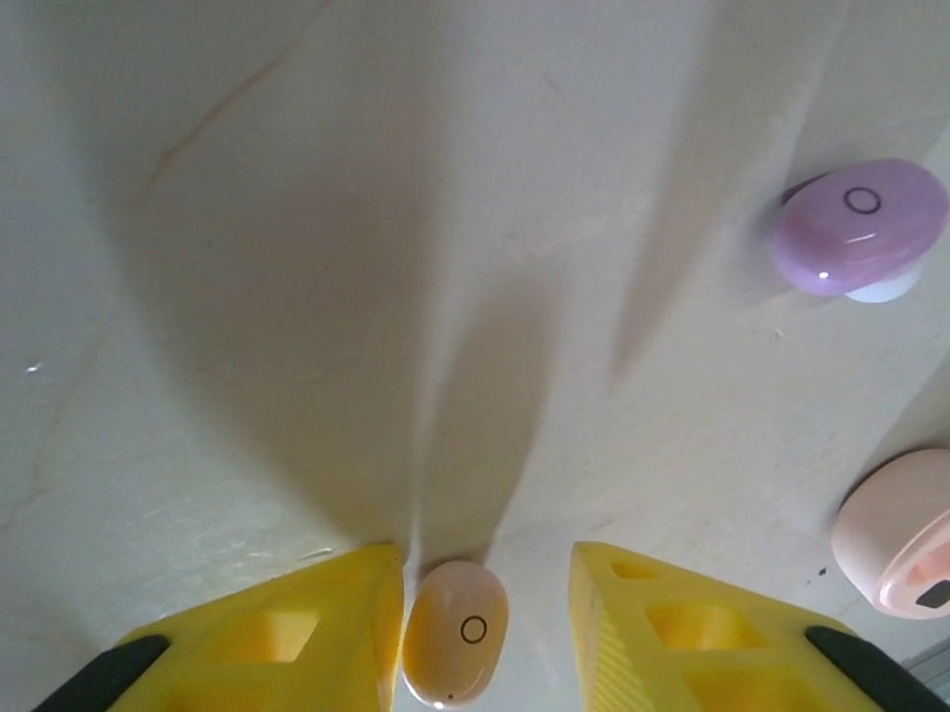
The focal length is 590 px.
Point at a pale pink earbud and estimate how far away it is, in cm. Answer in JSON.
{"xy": [453, 635], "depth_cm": 8.9}
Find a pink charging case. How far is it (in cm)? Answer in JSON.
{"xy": [906, 536], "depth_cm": 12.1}
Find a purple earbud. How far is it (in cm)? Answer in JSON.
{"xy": [861, 227], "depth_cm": 7.0}
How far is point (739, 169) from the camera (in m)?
0.075
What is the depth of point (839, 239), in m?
0.070
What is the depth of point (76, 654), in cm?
8.0
